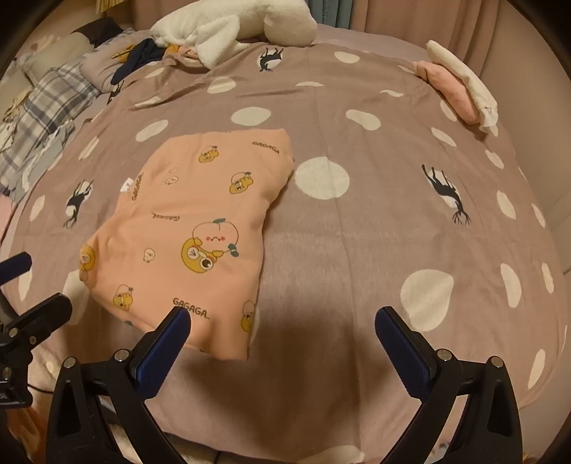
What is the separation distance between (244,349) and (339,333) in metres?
0.08

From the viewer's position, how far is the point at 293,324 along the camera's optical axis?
0.17m

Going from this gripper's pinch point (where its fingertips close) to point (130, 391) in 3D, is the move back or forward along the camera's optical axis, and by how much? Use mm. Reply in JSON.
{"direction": "back", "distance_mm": 86}

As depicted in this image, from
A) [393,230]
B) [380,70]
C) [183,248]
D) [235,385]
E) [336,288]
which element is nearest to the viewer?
[235,385]

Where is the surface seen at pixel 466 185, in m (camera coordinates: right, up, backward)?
(0.299, 0.099, -0.263)

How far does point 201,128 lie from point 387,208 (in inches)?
11.75

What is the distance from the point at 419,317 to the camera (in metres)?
0.17

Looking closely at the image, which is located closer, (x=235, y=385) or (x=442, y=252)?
(x=235, y=385)

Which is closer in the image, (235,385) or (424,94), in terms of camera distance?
(235,385)

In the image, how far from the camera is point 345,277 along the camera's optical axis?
0.19 metres

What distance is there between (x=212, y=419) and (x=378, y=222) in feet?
0.80

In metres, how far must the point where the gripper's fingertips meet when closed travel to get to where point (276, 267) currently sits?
0.07

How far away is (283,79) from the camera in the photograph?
1.307 ft

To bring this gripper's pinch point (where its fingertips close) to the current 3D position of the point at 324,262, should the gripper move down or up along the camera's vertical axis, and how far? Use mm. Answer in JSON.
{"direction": "up", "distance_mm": 21}

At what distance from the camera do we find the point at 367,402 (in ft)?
0.45

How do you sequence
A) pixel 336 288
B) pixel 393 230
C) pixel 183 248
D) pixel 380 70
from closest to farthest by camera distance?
pixel 183 248 → pixel 336 288 → pixel 393 230 → pixel 380 70

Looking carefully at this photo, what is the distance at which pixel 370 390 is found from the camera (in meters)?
0.14

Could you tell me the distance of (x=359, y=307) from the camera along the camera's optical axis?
0.585 feet

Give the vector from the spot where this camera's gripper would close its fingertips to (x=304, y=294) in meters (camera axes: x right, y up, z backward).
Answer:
(0.016, -0.004, -0.054)

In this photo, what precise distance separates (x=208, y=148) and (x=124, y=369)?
0.23 metres

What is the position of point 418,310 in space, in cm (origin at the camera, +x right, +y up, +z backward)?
(12.5, -6.0, -17.3)

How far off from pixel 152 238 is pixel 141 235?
0.01 metres

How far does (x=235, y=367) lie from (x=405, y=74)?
695 mm

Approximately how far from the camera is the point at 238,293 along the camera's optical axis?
158 mm

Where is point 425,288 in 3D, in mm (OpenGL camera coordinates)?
(138, -42, -183)

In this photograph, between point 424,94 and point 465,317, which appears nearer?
point 465,317

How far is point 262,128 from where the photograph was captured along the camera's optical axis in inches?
11.73
